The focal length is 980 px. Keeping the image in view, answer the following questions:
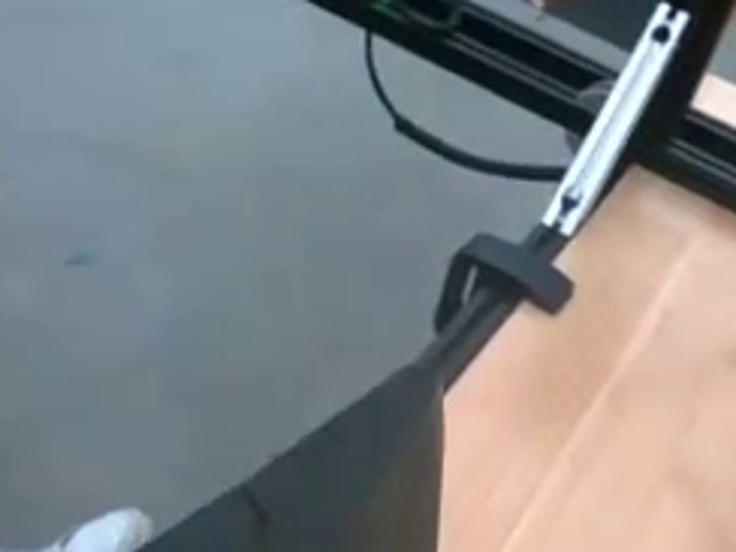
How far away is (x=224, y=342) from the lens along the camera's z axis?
64.22 inches

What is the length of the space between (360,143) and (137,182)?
0.478 m

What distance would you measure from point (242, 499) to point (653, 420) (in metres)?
0.403

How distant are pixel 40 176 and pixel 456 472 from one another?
63.31 inches

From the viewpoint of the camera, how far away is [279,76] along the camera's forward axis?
227.0 cm

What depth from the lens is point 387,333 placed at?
1.700 meters

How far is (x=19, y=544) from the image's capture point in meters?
1.327

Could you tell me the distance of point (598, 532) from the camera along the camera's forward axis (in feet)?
1.298

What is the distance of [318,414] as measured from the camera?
5.072 feet

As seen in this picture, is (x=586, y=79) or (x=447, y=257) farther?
(x=447, y=257)

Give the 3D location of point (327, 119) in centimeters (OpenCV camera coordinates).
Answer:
(-8.1, -34.5, 217.5)

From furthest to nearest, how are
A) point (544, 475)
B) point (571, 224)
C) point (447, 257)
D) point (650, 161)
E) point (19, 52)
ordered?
point (19, 52)
point (447, 257)
point (650, 161)
point (571, 224)
point (544, 475)

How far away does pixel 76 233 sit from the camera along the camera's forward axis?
1768 millimetres

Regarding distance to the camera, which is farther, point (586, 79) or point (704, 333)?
point (586, 79)

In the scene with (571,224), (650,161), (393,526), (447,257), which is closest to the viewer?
(393,526)

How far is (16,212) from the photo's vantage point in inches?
70.17

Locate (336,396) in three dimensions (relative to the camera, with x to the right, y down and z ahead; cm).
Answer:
(-4.3, 18.8, 157.7)

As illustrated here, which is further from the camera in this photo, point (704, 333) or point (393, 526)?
point (704, 333)

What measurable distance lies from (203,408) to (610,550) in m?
1.188

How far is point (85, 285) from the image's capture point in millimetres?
1679

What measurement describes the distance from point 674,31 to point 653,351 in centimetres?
19.8

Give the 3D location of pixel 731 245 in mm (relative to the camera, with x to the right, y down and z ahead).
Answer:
(223, -18, 572)

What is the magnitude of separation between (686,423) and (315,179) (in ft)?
5.231
